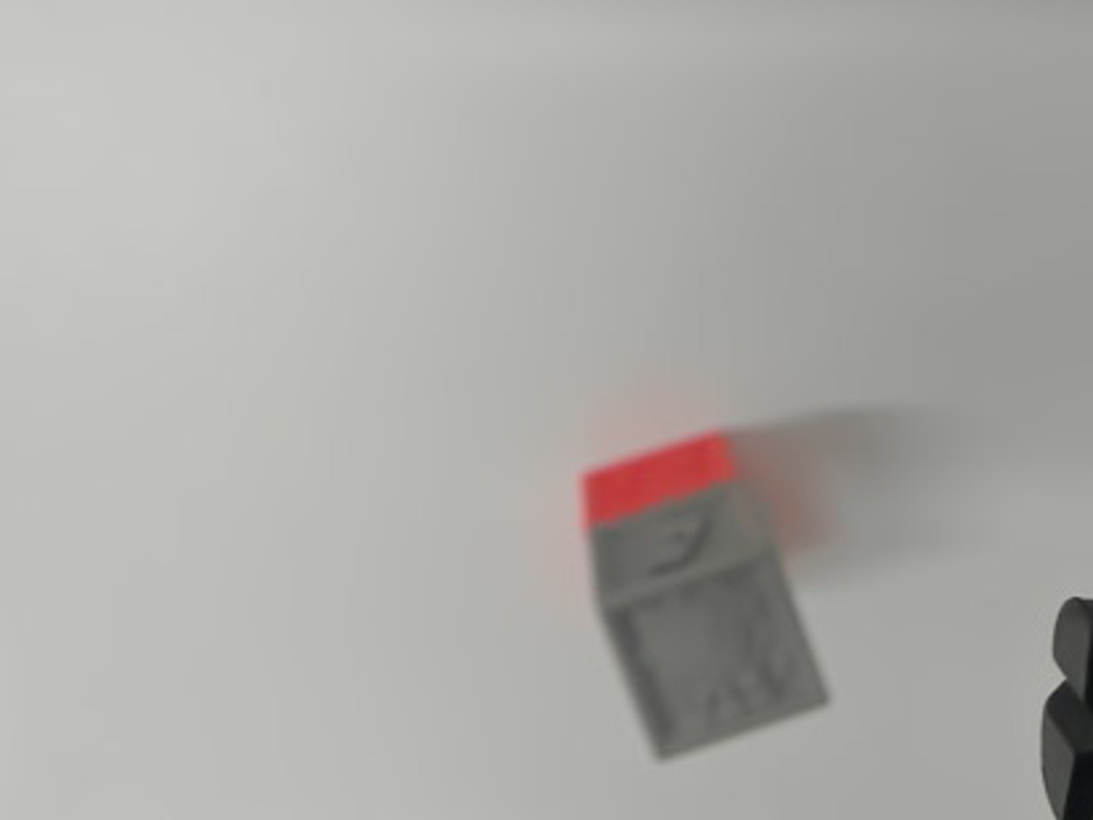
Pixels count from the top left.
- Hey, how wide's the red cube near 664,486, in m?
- 0.052 m.
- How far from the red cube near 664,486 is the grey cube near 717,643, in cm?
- 7.6 cm.
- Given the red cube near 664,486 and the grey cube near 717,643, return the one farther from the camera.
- The red cube.
